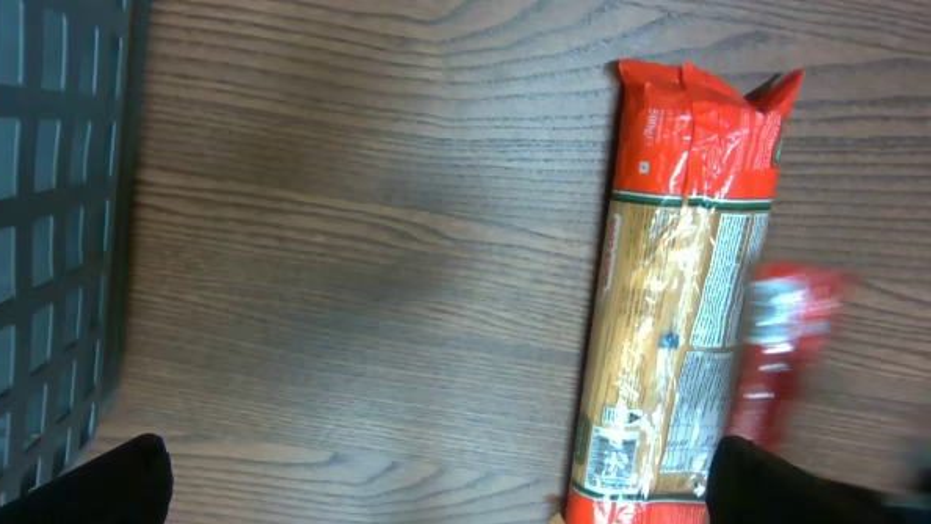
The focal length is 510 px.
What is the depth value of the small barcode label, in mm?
296mm

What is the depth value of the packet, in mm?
270mm

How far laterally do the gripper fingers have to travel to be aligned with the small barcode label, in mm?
107mm right

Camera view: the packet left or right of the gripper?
right

